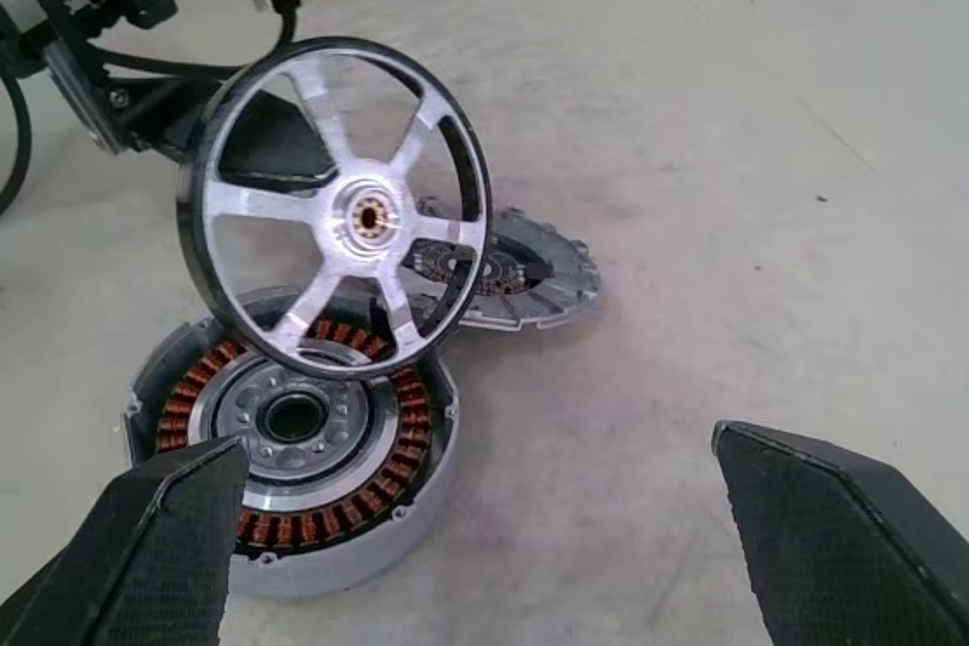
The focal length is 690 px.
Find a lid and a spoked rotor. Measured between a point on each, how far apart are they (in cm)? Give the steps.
Lid: pixel (527, 286), depth ~ 23.2 cm
Spoked rotor: pixel (333, 206), depth ~ 16.6 cm
Gap across the image ~ 5.7 cm
Depth gap = 23.2 - 16.6 = 6.6 cm
Straight-line distance = sqrt(gap across the image**2 + depth gap**2) = sqrt(5.7**2 + 6.6**2) = 8.7 cm
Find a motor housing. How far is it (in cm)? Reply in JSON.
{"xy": [291, 439], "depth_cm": 19.1}
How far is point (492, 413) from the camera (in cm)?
21.8
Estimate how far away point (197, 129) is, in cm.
15.5
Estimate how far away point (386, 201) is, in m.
0.17
